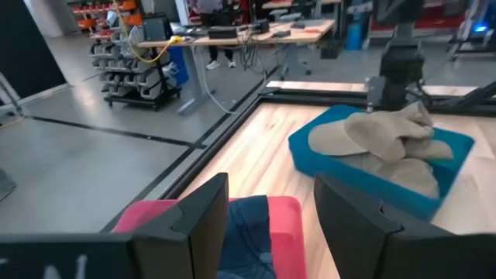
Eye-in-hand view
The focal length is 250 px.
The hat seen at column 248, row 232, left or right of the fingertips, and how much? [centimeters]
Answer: 1.3 cm left.
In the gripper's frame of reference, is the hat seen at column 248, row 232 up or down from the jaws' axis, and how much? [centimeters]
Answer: 15.5 cm down.
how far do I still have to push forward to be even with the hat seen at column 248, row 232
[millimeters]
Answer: 157 mm.
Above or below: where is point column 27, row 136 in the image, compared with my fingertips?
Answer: Above.
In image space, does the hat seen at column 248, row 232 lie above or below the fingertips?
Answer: Below.
